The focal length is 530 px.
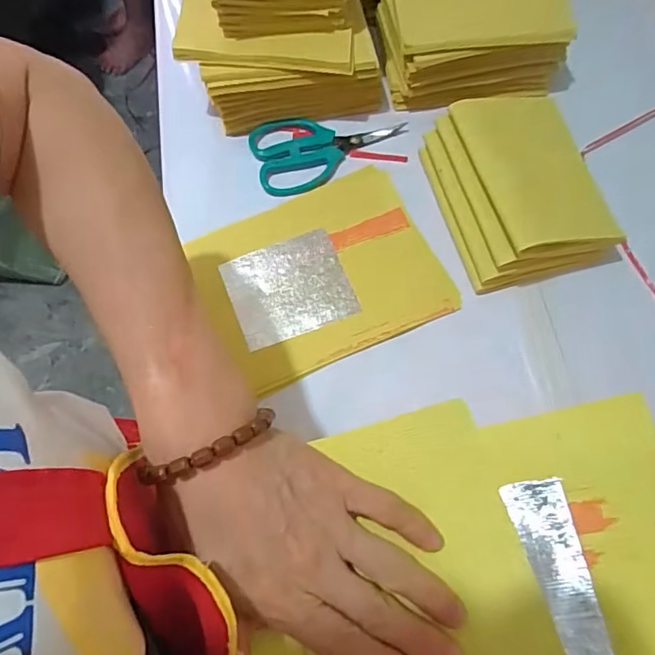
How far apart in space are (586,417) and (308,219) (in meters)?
0.306

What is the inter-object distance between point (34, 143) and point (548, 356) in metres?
0.417

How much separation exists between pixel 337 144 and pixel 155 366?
37.3 cm

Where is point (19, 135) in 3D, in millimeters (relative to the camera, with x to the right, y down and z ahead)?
(-139, -87, 240)

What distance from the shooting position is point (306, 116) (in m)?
0.532

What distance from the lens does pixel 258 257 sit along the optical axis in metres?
0.481

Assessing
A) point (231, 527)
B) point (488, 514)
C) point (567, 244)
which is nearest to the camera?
point (231, 527)

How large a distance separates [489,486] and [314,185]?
0.340 meters

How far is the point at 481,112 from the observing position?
494 millimetres

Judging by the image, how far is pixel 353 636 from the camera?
0.742 ft

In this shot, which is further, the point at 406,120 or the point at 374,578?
the point at 406,120

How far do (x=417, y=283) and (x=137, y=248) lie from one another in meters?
0.287

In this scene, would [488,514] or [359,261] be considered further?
[359,261]

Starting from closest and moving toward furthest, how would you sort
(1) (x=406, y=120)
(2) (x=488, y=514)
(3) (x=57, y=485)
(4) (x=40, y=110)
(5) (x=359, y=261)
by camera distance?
(3) (x=57, y=485) < (4) (x=40, y=110) < (2) (x=488, y=514) < (5) (x=359, y=261) < (1) (x=406, y=120)

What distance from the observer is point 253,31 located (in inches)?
19.10

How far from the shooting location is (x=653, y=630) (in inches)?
9.48

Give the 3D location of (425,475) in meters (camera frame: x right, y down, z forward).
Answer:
(0.051, 0.076, 0.275)

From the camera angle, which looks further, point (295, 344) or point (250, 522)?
point (295, 344)

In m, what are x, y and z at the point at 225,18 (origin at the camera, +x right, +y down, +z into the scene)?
(-0.090, -0.273, 0.470)

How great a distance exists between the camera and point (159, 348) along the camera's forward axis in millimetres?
228

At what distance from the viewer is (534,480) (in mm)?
270

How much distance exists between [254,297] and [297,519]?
0.268 m

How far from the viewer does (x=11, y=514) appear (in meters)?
0.145
